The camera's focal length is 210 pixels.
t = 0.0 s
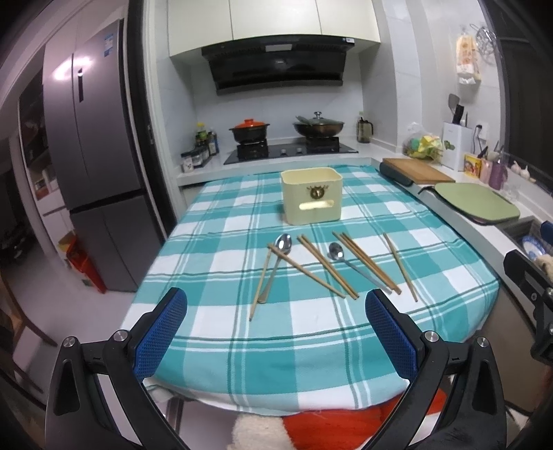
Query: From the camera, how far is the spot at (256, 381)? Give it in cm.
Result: 24.0
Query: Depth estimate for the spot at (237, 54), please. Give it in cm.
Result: 94.3
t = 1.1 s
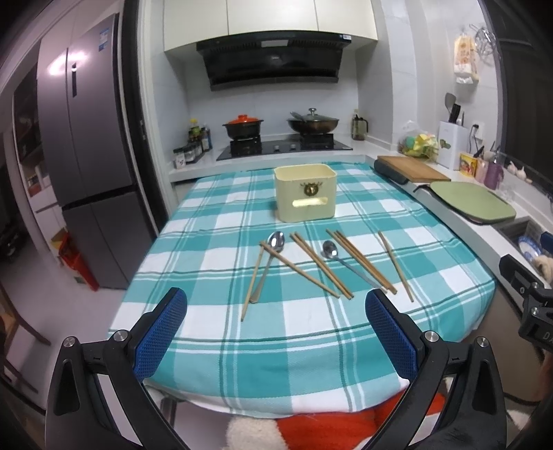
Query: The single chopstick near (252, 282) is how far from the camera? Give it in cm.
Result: 39.4
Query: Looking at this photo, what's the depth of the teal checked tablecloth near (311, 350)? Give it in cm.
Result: 26.8
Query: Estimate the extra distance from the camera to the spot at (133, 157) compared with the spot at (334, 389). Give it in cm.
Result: 61.4
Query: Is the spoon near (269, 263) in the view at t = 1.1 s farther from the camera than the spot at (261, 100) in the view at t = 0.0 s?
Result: no
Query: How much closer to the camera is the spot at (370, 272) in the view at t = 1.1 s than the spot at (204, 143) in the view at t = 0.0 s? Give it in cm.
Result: 92.0
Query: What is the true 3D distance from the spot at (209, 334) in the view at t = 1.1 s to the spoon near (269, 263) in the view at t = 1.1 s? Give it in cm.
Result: 19.7
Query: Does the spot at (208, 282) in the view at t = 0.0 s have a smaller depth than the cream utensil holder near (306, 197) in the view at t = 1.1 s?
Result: yes
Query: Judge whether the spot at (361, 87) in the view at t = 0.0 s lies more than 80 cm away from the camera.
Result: yes
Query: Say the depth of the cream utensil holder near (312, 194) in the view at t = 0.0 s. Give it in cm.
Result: 54.2
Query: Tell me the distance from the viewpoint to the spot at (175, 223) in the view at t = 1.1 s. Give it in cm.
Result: 62.3
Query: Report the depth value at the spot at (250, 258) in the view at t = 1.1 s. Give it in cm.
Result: 46.6
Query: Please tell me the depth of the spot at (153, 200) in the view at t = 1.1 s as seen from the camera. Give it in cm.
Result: 95.7
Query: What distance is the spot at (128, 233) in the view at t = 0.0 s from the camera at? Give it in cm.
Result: 108.9
